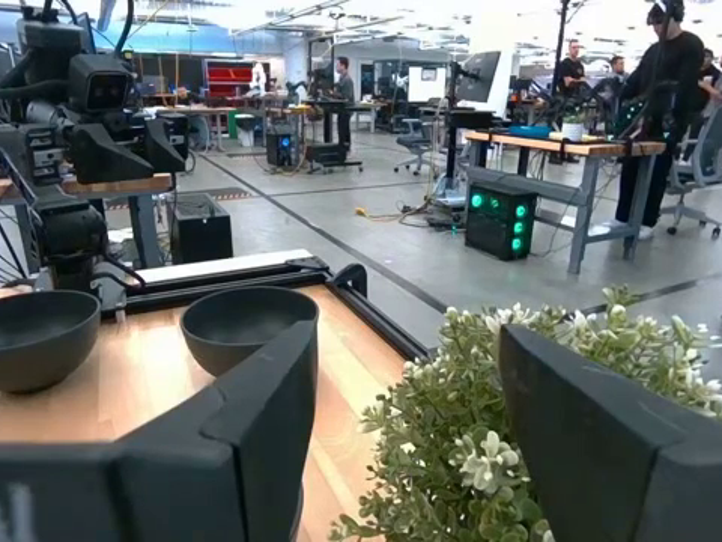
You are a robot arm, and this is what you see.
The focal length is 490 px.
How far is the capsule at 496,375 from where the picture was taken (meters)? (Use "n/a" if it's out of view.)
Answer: n/a
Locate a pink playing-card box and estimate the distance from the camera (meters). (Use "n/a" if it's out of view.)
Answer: n/a
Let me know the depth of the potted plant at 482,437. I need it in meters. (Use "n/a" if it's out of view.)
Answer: 0.2 meters
